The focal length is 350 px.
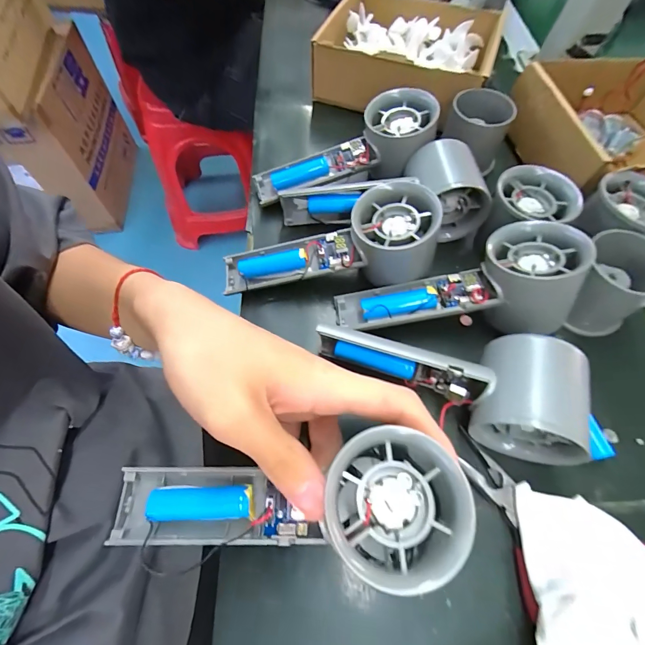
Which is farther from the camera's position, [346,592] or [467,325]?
[467,325]

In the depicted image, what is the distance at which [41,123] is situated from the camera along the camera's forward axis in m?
0.861

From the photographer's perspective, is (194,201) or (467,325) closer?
(467,325)

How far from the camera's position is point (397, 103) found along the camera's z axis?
29.1cm

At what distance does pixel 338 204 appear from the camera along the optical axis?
0.281m

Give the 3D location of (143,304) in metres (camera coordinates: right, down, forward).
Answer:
(-0.091, -0.009, 0.181)

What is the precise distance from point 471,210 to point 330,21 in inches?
10.06

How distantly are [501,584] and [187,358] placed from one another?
0.666 feet

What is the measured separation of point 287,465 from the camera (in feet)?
0.507

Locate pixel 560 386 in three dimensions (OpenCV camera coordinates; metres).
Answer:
(0.122, 0.033, 0.182)

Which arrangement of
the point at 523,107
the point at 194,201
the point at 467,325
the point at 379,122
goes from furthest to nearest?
the point at 194,201, the point at 523,107, the point at 379,122, the point at 467,325

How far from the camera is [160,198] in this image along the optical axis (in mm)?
1513

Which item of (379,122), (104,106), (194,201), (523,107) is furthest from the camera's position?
(194,201)

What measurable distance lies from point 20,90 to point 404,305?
107.1cm

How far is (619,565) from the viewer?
0.180 meters

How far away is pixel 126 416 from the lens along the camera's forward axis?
32.9 centimetres

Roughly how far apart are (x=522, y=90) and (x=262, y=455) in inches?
14.79

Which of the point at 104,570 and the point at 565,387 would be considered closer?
the point at 565,387

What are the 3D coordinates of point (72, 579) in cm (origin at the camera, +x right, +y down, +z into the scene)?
(-18.8, 19.3, 26.6)

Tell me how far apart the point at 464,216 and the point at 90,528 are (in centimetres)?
38.0

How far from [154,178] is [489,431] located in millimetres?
1618

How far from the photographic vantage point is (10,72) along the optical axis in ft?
2.591

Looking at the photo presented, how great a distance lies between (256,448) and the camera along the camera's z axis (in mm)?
154
